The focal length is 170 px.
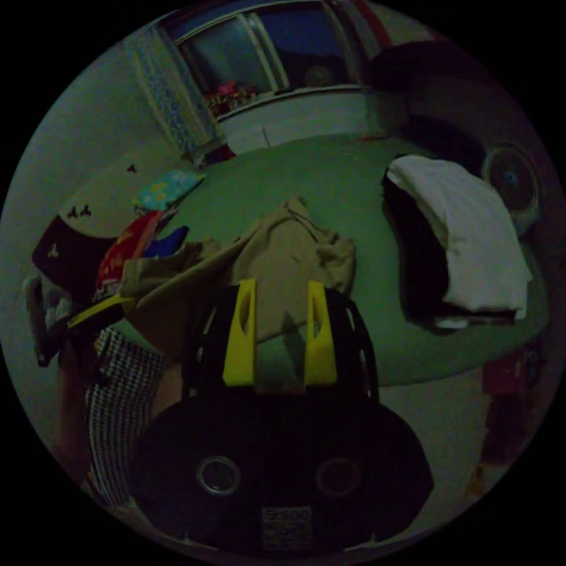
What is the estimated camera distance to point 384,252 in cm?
33.0

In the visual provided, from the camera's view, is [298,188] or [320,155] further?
[320,155]

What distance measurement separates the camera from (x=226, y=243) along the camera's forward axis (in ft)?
1.73

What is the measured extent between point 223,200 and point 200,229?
23.6 centimetres

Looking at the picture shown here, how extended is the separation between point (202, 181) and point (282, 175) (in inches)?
39.43

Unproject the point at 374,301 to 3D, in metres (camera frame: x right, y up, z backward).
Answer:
(0.173, -0.025, -0.290)

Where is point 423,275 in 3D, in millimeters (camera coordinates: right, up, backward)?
(225, 20, -211)

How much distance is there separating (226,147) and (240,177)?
1.11m

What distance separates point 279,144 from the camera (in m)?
1.41

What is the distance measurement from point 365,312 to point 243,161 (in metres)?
1.61

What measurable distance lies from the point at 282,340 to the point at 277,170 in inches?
35.96

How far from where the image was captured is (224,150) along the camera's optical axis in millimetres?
1480

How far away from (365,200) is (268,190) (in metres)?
0.43

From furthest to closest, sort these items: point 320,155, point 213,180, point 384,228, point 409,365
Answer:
point 213,180, point 320,155, point 384,228, point 409,365

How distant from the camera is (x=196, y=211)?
0.84 meters

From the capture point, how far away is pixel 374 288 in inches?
11.87

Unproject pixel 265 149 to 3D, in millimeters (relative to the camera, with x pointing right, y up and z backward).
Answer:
(-178, 1385, -1320)

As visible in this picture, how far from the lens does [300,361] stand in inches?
11.31

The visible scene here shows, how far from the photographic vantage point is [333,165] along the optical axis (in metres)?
0.67

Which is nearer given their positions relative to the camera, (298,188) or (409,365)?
(409,365)

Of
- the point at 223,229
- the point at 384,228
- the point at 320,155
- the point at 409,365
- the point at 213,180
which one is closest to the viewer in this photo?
the point at 409,365

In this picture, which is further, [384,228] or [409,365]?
[384,228]

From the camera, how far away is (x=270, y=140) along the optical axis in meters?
1.39
